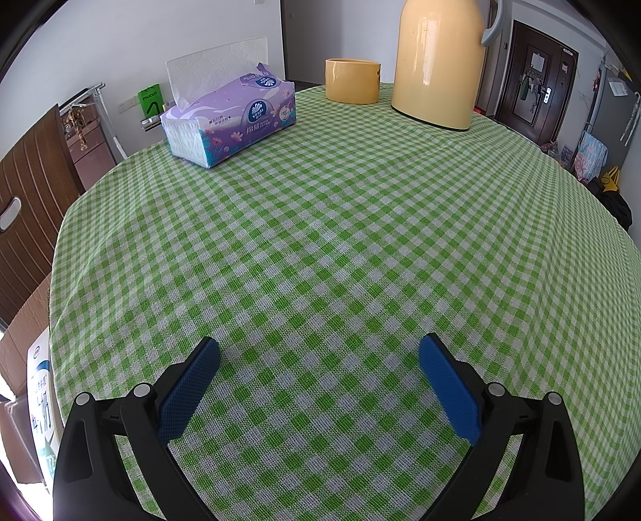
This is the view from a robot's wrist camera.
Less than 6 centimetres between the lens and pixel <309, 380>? no
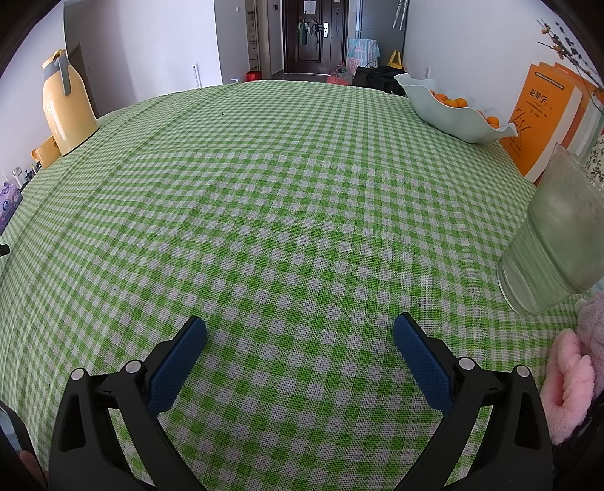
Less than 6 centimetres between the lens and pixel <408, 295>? no
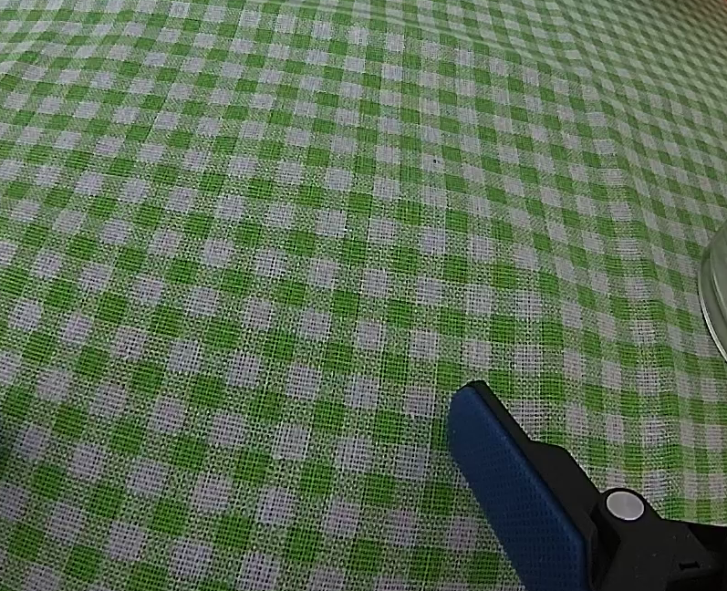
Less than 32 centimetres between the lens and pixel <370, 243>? yes
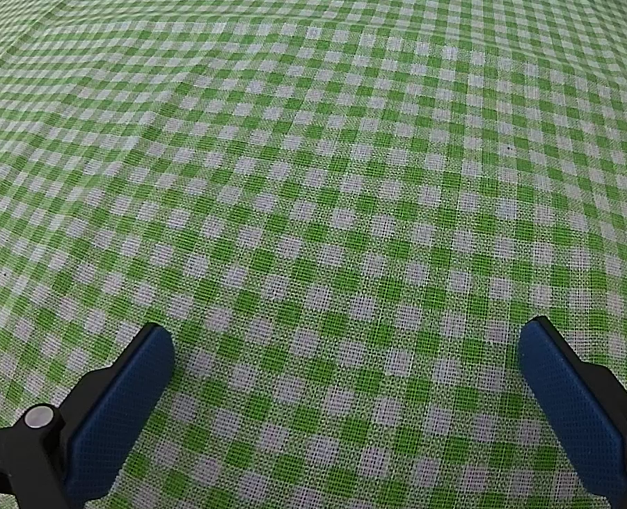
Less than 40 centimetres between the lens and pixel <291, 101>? yes
